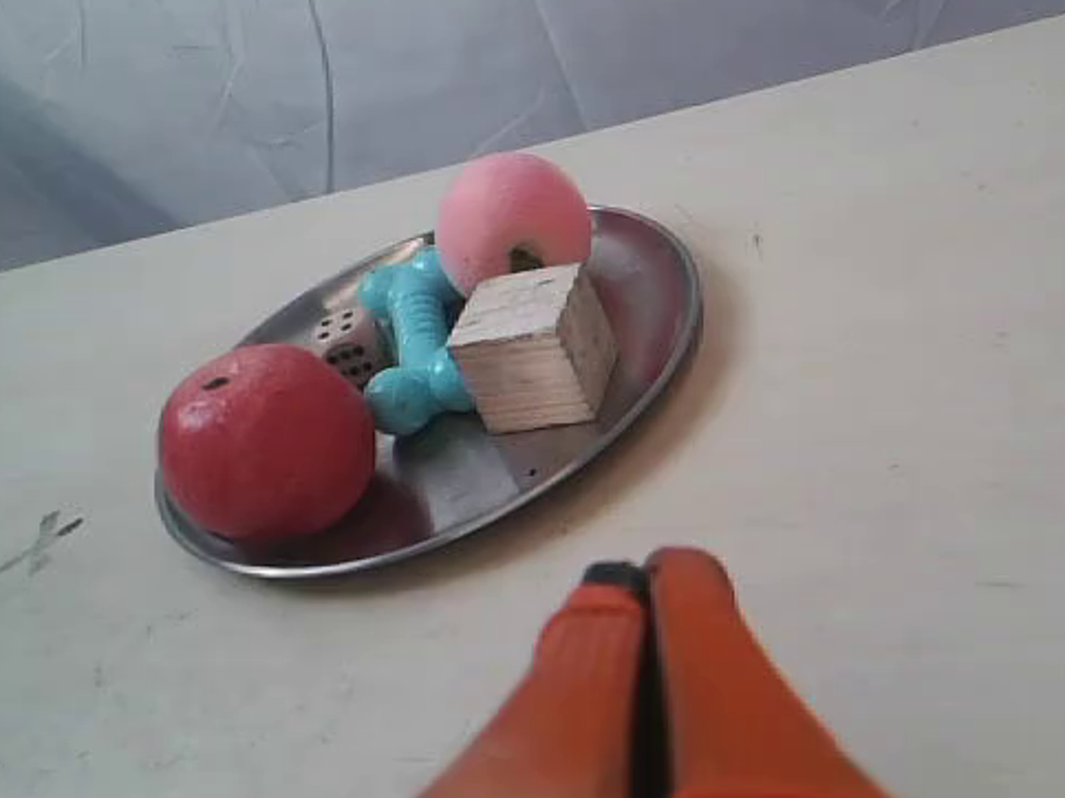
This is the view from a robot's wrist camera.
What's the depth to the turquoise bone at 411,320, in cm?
52.1 cm.
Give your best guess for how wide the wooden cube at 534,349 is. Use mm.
69 mm.
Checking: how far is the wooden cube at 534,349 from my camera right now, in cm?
43.4 cm.
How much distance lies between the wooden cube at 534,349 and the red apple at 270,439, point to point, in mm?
107 mm.
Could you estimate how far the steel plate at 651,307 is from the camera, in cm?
51.0 cm.
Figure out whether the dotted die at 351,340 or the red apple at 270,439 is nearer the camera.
The red apple.
